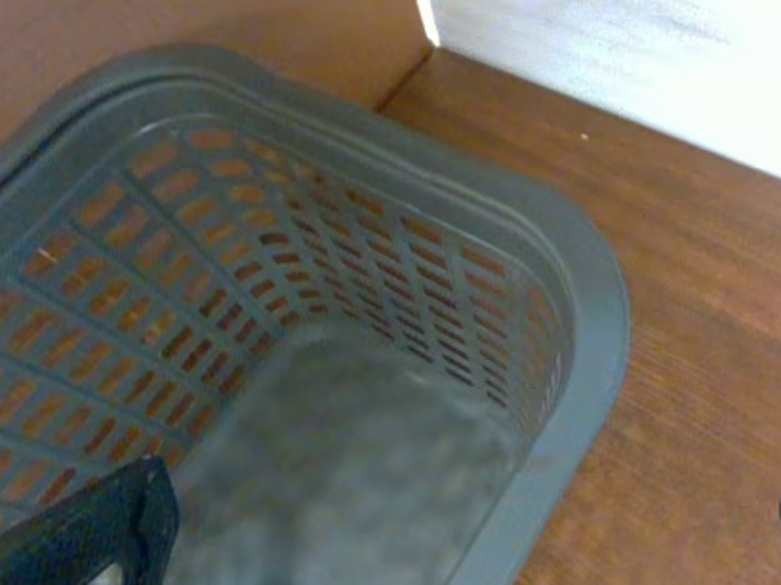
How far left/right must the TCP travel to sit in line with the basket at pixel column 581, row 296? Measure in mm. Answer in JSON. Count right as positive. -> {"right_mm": 34}
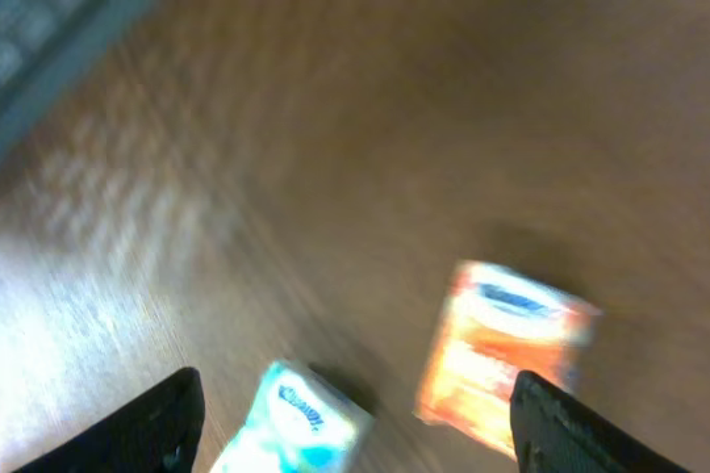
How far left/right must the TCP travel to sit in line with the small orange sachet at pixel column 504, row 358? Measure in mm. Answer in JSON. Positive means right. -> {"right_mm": 60}
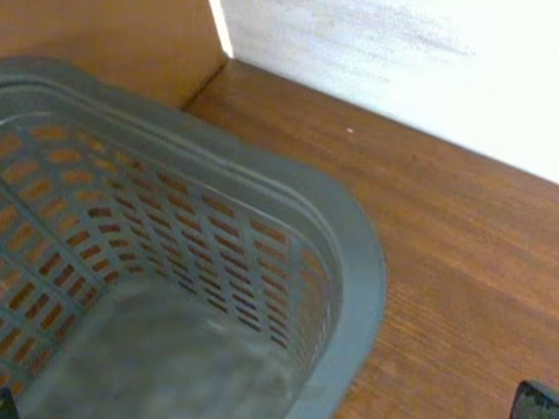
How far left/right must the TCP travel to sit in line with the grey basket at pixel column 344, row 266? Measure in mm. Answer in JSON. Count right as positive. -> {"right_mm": 32}
